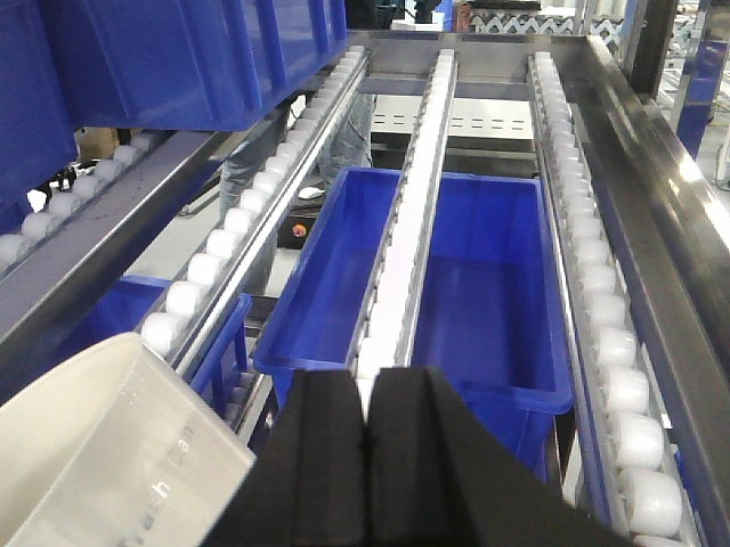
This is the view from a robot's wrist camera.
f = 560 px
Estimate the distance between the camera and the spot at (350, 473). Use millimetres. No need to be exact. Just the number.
85
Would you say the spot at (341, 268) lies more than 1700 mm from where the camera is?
nope
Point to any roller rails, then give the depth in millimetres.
(593, 262), 441 mm
